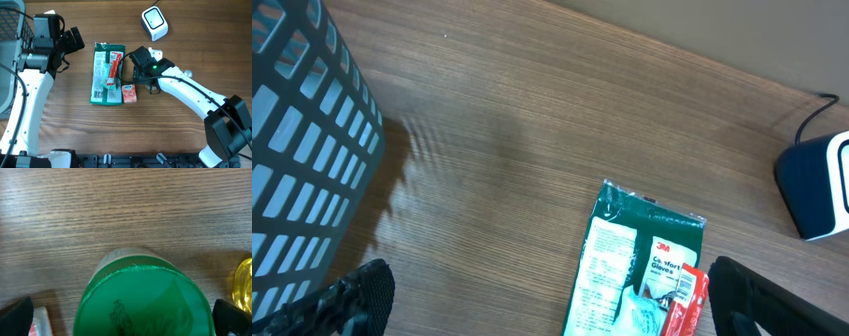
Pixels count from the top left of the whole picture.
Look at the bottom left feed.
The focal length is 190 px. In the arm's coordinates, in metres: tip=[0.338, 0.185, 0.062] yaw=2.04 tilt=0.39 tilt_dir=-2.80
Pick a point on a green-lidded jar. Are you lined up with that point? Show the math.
Green-lidded jar: at (138, 289)
Going straight down, the gripper lands at: (122, 308)
Error right in the picture ≈ 0.005 m
Error up in the picture ≈ 0.015 m
Picture right, in the arm's axes = (cos(yaw), sin(yaw)) = (cos(2.04), sin(2.04)) = (-0.452, 0.892)
Picture up, in the arm's axes = (-sin(yaw), cos(yaw)) = (-0.892, -0.452)
Move = error right · picture right + error up · picture up = 0.005 · (-0.452, 0.892) + 0.015 · (-0.892, -0.452) = (-0.016, -0.002) m
New position = tip + move = (0.338, 0.185) + (-0.016, -0.002) = (0.322, 0.183) m
Distance to move = √((-0.016)² + (-0.002)²) = 0.016 m
Lined up (within 0.02 m)? 0.016 < 0.02, so yes
